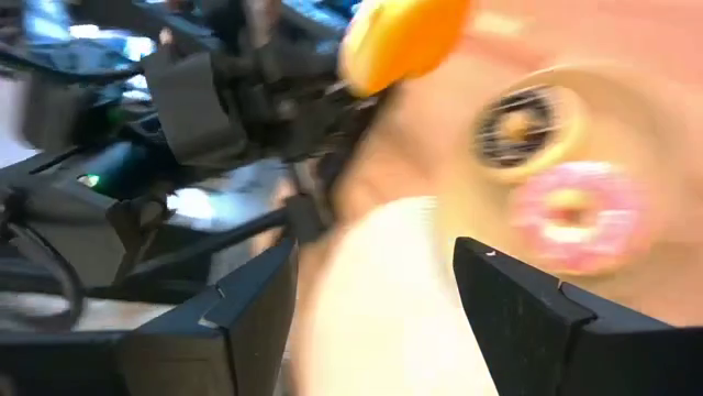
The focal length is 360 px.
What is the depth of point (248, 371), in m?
0.07
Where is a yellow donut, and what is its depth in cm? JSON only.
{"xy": [379, 54], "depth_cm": 20.1}
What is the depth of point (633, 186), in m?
0.23
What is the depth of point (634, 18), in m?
0.28
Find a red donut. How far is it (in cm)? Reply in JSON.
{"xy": [579, 212], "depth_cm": 25.1}
